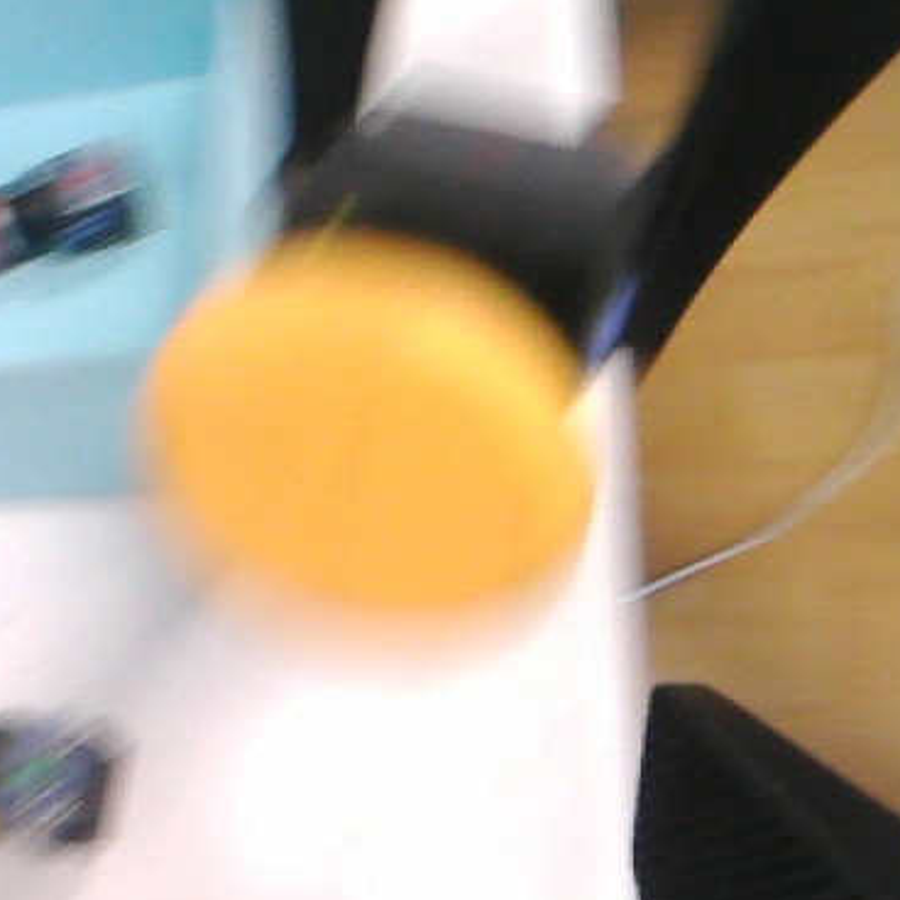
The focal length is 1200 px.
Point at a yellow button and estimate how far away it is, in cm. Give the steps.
Position in the image: (365, 434)
Edge pixels: (147, 418), (575, 418)
Span in the image = 575 - 147 = 428 px
True span: about 3.5 cm
Depth = focal length * true span / span in the image = 1200 * 3.5 / 428 = 9.8 cm
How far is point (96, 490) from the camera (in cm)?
42.9
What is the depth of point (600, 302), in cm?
12.1
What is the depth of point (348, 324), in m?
0.091
